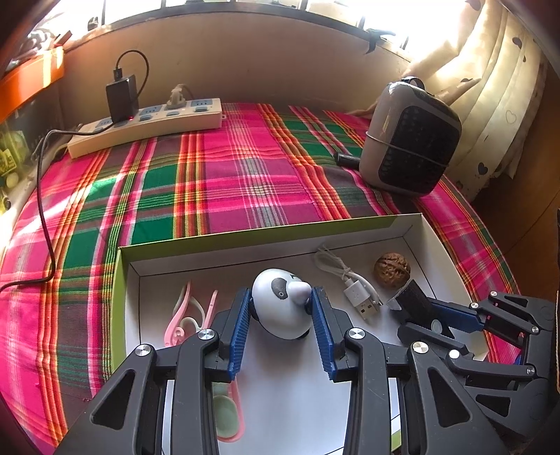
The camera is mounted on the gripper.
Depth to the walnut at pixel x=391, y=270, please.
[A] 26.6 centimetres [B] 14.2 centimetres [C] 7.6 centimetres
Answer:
B
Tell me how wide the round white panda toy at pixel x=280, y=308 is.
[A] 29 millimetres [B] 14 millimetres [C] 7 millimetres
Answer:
A
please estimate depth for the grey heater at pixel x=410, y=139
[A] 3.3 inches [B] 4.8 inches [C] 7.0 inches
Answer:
C
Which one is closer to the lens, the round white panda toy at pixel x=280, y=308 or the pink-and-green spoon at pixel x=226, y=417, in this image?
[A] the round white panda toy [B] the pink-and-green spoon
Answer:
B
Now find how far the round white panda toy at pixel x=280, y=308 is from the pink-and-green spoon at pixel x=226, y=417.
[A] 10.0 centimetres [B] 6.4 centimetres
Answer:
B
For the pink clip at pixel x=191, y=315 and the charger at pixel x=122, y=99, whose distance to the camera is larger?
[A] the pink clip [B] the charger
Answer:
B
